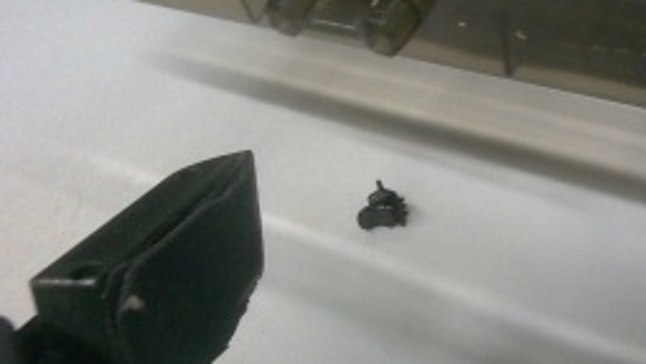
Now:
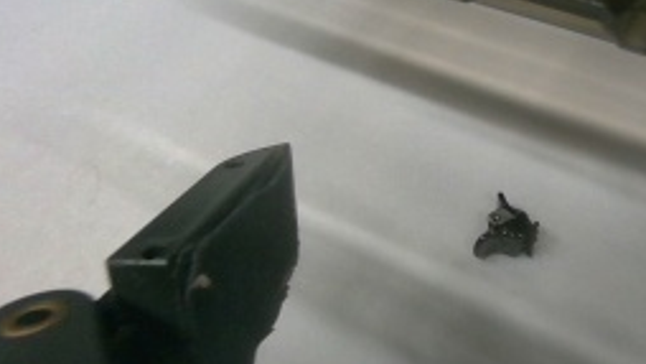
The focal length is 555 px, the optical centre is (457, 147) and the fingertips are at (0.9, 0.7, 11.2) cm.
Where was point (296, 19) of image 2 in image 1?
[236, 69]
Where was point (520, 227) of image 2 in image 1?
[389, 202]
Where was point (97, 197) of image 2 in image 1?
[79, 213]
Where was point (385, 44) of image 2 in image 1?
[306, 83]
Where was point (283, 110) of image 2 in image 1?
[225, 139]
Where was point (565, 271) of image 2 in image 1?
[435, 236]
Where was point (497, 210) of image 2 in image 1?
[375, 192]
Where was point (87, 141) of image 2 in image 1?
[71, 173]
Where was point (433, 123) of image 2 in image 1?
[340, 139]
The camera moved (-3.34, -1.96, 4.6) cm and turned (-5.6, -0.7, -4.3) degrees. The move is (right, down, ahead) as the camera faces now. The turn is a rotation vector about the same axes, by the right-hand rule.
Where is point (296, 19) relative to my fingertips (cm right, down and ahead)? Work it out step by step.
In image 1: (236, 69)
Lens distortion: small
With the camera's turn undone = (236, 69) rotated by (5.6, 0.7, 4.3) degrees = (248, -3)
Shift in x = 248 - 296 = -48 px
Pixels from centre = 248 - 457 = -209 px
Depth = (focal length * move right - pixels from centre * move ahead) / shift = (555 * (-3.34) - (-209) * 4.6) / (-48) = (-1853.7 - (-961.4)) / (-48) = -892.3 / (-48) = 18.6 cm
Right of the camera = (x - centre x) * depth / focal length = (296 - 457) * 18.6 / 555 = -5.4 cm
Down from the camera = (y - centre y) * depth / focal length = (19 - 147) * 18.6 / 555 = -4.3 cm
Offset = (right, down, depth) - fingertips = (-5.4, -4.3, 18.6) - (0.9, 0.7, 11.2) = (-6.3, -5.0, 7.4) cm
Between the fingers? no
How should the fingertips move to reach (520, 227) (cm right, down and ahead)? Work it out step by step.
In image 1: (389, 202)
Lens distortion: small
With the camera's turn undone = (389, 202) rotated by (5.6, 0.7, 4.3) degrees = (394, 143)
Shift in x = 394 - 520 = -126 px
Pixels from centre = 394 - 457 = -63 px
Depth = (focal length * move right - pixels from centre * move ahead) / shift = (555 * (-3.34) - (-63) * 4.6) / (-126) = (-1853.7 - (-289.8)) / (-126) = -1563.9 / (-126) = 12.4 cm
Right of the camera = (x - centre x) * depth / focal length = (520 - 457) * 12.4 / 555 = 1.4 cm
Down from the camera = (y - centre y) * depth / focal length = (227 - 147) * 12.4 / 555 = 1.8 cm
Offset = (right, down, depth) - fingertips = (1.4, 1.8, 12.4) - (0.9, 0.7, 11.2) = (0.5, 1.1, 1.2) cm
Between the fingers? maybe
